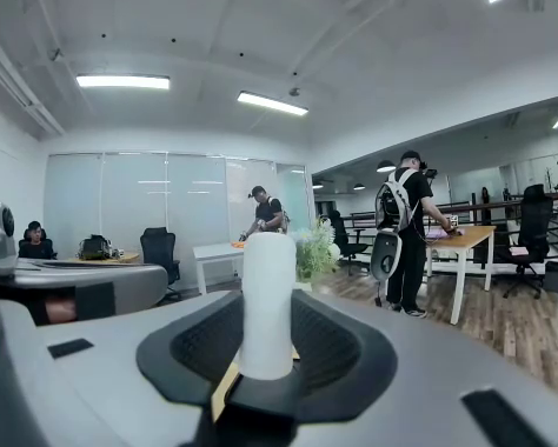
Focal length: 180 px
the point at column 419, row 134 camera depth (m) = 2.09
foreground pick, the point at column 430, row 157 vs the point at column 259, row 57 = point at column 259, row 57
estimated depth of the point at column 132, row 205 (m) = 2.25
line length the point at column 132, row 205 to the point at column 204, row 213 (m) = 1.17
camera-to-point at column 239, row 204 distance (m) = 3.22
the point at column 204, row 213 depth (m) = 2.87
